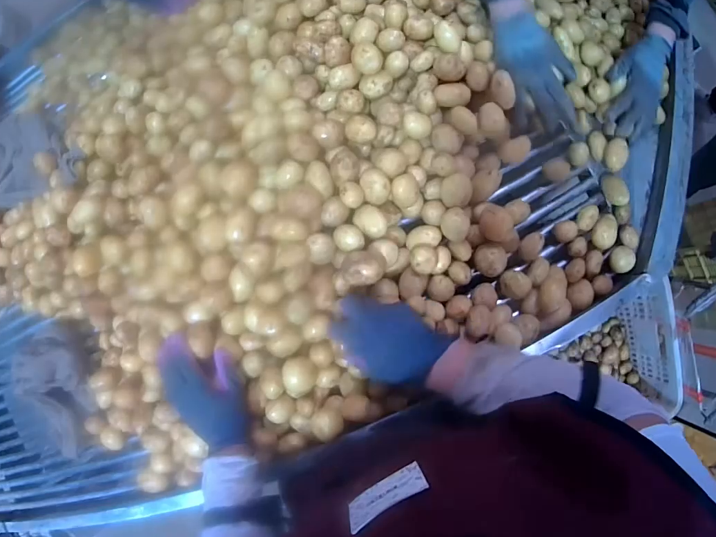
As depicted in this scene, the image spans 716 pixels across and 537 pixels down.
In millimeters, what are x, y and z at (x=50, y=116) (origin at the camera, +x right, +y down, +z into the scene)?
(-532, -262, 563)

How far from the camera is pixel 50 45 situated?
0.606m

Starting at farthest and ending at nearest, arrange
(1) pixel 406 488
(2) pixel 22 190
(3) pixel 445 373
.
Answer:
(2) pixel 22 190, (3) pixel 445 373, (1) pixel 406 488

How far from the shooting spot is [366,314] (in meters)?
0.484

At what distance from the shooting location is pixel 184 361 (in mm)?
498

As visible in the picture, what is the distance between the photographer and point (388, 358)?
1.557 ft

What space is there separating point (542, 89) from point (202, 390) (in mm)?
627

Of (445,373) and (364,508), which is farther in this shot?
(445,373)

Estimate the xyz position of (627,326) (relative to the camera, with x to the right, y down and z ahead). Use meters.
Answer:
(0.705, 0.163, 0.928)

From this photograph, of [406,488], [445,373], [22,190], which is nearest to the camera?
[406,488]

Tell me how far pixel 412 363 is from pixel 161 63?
586 mm

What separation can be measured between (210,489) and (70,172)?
51.4 centimetres

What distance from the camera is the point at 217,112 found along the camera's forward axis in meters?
0.543

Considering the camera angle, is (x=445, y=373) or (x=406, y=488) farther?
(x=445, y=373)

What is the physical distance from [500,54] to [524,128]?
0.117 meters

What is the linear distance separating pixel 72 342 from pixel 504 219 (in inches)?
26.39

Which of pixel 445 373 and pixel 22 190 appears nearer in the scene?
pixel 445 373

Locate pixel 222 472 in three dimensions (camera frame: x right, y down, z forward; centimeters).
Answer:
(-14.9, 24.6, 44.2)

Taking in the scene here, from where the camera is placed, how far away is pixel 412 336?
0.465 meters

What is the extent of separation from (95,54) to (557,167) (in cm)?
82.0

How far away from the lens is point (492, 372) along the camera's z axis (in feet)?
1.294

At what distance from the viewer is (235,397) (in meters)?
0.516

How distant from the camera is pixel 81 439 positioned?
0.555 meters
